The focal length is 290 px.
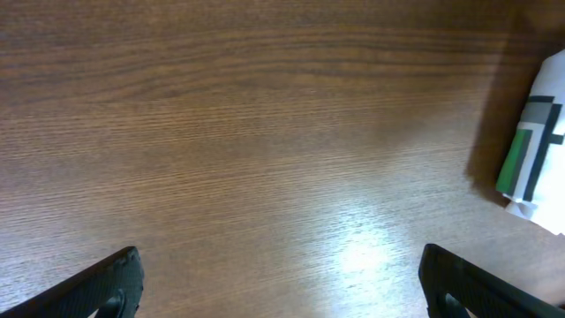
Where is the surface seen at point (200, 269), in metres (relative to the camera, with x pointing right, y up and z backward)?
(-0.067, -0.089, -0.230)

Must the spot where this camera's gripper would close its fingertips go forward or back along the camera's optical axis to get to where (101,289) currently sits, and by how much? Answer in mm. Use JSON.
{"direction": "back", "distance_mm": 21}

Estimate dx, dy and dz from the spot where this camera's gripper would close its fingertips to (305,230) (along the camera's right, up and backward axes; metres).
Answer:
(0.020, -0.028, -0.153)

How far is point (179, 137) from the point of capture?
20.4 centimetres

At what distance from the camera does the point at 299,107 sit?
22.2 centimetres

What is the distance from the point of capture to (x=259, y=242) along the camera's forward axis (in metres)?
0.238

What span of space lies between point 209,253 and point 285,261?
6.5 centimetres

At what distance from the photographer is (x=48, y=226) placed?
0.194m

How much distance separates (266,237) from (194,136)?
0.101 metres

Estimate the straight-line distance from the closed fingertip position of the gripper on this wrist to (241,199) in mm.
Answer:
135

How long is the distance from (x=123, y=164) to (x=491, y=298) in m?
0.209

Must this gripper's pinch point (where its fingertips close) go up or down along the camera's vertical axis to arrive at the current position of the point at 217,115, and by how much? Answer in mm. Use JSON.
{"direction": "up", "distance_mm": 66}

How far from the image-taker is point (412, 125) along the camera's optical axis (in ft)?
0.830

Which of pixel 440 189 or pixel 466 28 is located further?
pixel 440 189

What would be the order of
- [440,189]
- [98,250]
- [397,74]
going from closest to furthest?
[98,250] < [397,74] < [440,189]

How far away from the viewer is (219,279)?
23.7 centimetres

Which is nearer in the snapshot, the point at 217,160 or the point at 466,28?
the point at 217,160

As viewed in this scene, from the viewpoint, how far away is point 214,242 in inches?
8.98

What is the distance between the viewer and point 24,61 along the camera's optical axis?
171mm

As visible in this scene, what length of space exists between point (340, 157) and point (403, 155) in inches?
2.43

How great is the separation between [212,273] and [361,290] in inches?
5.75

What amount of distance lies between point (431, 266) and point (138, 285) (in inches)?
3.71

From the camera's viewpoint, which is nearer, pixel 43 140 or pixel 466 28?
pixel 43 140

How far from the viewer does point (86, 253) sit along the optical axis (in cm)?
20.4

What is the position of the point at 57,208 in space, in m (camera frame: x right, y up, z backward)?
(-0.154, -0.033, -0.193)

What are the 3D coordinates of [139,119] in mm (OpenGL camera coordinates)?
(-98, 27, -194)

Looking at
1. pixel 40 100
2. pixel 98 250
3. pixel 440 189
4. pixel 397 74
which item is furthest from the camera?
pixel 440 189
